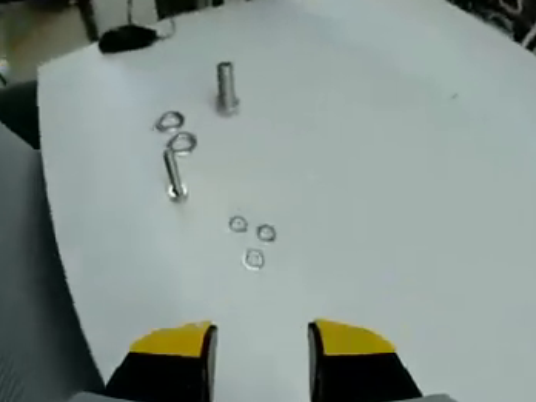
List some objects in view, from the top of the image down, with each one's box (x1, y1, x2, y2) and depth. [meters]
- silver metal bolt: [217, 62, 239, 116], 0.378 m
- small metal nut: [154, 111, 185, 132], 0.390 m
- small metal nut: [166, 131, 197, 156], 0.363 m
- silver metal bolt: [163, 149, 188, 202], 0.309 m
- small metal nut: [242, 248, 265, 271], 0.271 m

